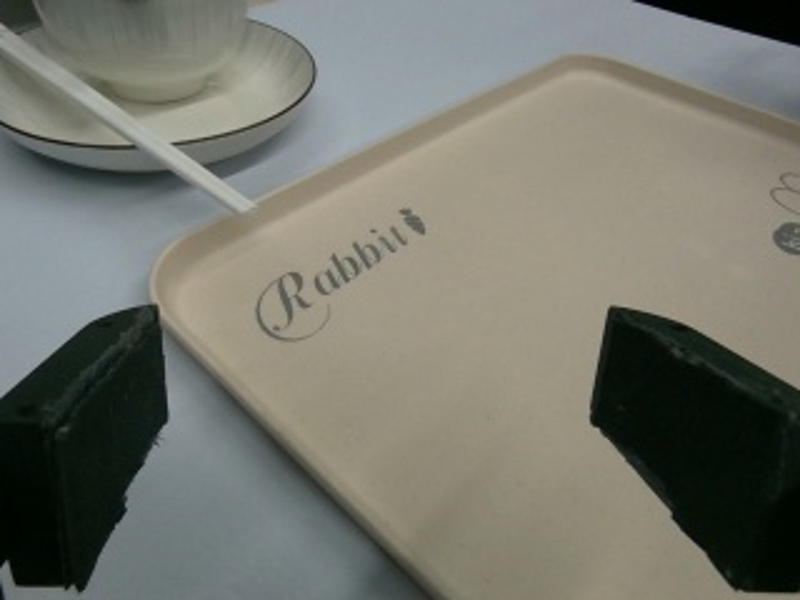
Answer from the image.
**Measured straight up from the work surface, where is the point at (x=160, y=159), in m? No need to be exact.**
It's 0.03 m up.

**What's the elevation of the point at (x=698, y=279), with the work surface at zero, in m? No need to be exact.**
Its height is 0.00 m.

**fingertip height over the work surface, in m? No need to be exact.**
I'd estimate 0.08 m.

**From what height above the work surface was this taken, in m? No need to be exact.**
It's 0.17 m up.

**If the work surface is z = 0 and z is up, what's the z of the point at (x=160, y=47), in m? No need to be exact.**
It's 0.05 m up.

